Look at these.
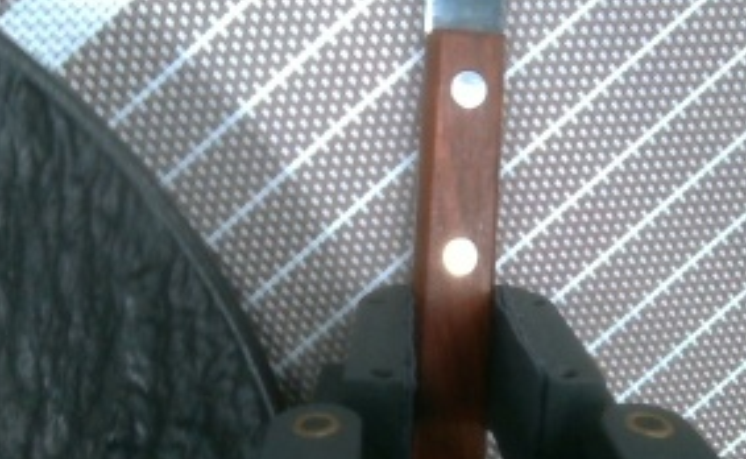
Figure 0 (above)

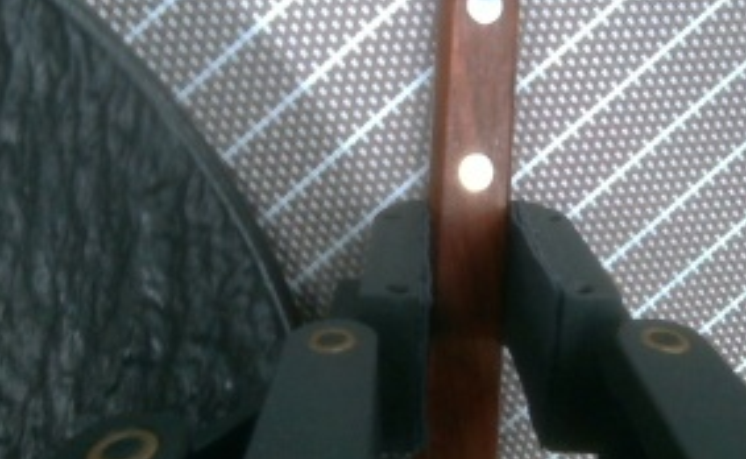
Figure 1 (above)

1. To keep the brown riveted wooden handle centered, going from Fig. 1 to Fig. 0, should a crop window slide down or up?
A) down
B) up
A
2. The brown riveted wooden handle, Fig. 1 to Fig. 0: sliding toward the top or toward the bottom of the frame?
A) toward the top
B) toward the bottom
B
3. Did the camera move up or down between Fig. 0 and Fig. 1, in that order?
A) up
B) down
B
